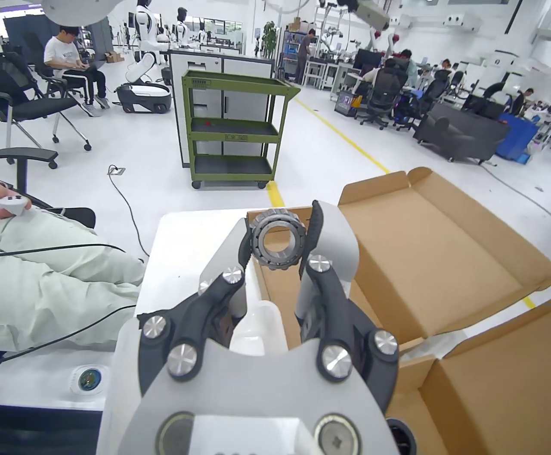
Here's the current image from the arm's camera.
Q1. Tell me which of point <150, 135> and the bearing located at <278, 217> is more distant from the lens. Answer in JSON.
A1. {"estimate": "point <150, 135>"}

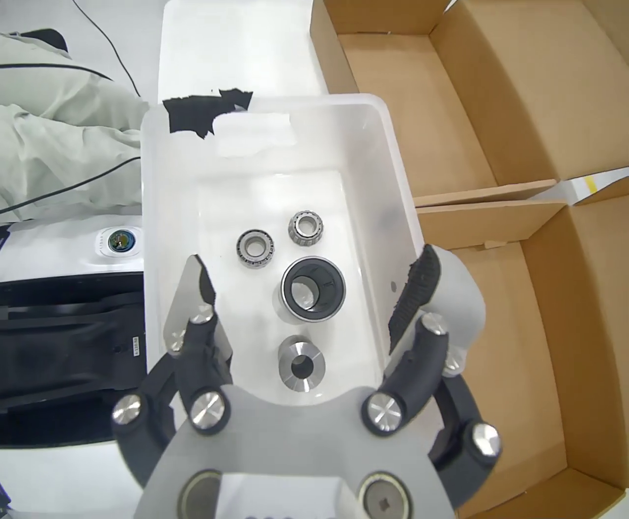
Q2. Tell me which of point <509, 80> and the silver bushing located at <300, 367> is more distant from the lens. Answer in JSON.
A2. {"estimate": "point <509, 80>"}

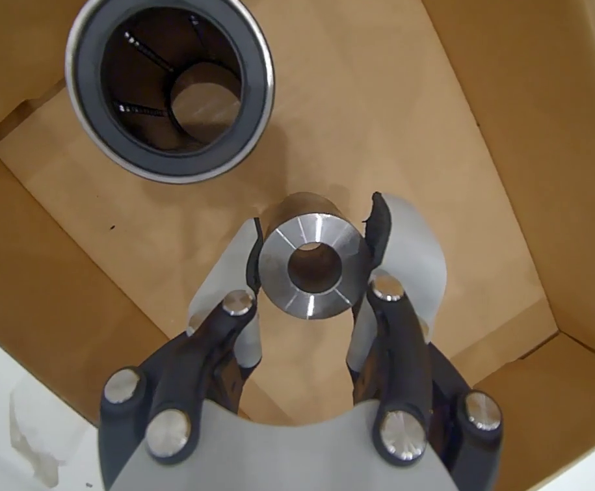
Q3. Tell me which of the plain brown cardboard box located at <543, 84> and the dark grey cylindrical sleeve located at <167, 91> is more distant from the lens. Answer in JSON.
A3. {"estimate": "dark grey cylindrical sleeve"}

